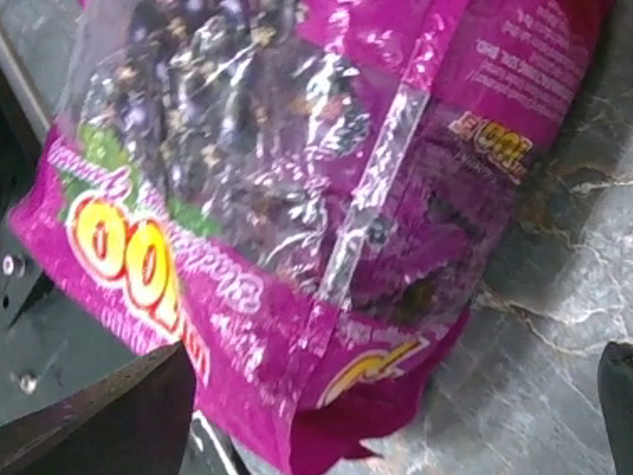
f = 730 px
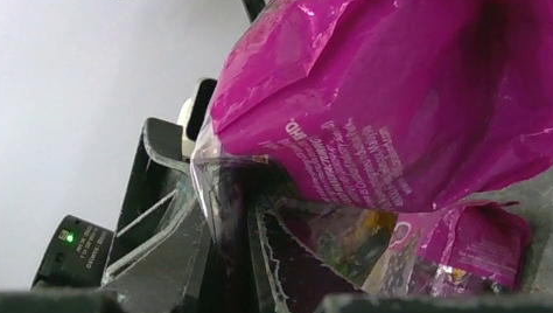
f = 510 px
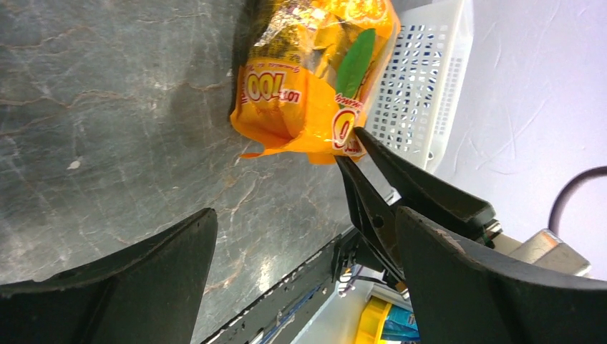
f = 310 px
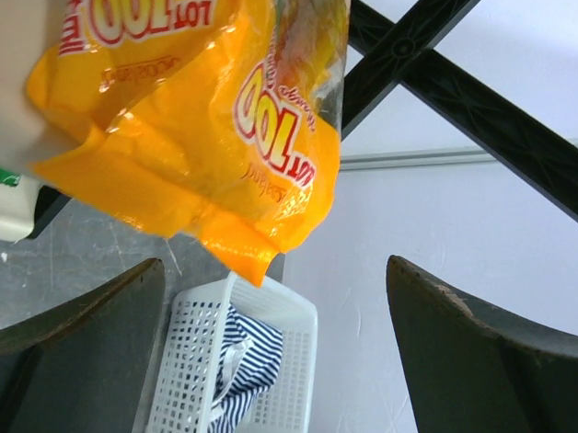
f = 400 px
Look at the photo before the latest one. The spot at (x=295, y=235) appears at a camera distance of 35.9cm.
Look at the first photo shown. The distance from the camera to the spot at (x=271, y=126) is 16.3cm.
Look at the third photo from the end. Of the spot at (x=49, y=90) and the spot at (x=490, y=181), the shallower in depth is the spot at (x=490, y=181).
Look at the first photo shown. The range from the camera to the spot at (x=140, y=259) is 20.7cm.
